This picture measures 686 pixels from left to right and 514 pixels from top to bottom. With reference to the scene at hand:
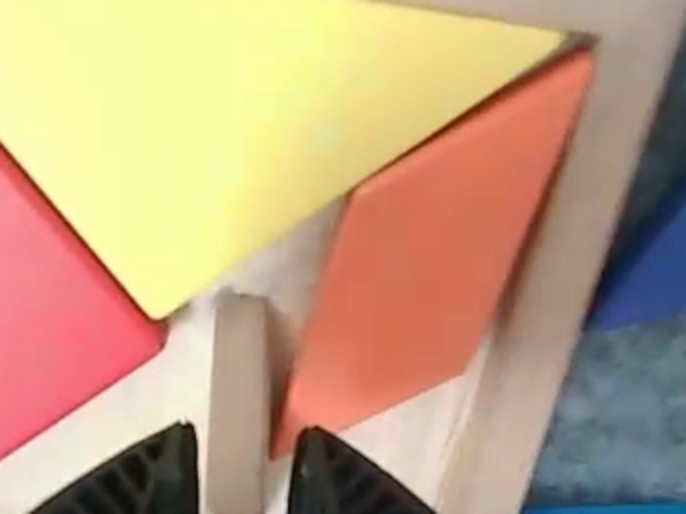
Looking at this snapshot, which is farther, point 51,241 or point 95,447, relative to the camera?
point 95,447

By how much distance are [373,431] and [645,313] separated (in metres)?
0.05

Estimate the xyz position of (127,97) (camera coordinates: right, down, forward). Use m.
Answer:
(-0.030, -0.022, 0.125)

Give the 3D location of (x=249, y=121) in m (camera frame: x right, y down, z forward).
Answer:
(-0.013, -0.019, 0.127)

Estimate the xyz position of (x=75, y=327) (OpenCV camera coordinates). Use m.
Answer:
(-0.041, 0.011, 0.137)

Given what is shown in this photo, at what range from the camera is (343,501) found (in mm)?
109

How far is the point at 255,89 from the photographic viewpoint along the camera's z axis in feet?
0.41

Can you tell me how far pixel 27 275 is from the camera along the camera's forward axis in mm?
134

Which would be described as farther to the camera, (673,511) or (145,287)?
(673,511)

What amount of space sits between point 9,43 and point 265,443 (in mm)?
67

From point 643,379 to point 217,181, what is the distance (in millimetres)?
79

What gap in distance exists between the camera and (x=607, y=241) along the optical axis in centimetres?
13.7

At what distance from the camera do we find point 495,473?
0.495ft

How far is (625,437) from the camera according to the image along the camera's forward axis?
0.526 ft

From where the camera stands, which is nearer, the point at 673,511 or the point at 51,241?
the point at 51,241

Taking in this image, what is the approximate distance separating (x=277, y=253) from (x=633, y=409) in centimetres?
6.7

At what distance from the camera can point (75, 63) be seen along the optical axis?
0.12 metres

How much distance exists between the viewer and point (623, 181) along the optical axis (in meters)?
0.13

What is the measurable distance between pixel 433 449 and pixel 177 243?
0.187 ft

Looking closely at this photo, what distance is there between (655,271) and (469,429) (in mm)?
38

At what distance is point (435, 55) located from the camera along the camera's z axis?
125 mm
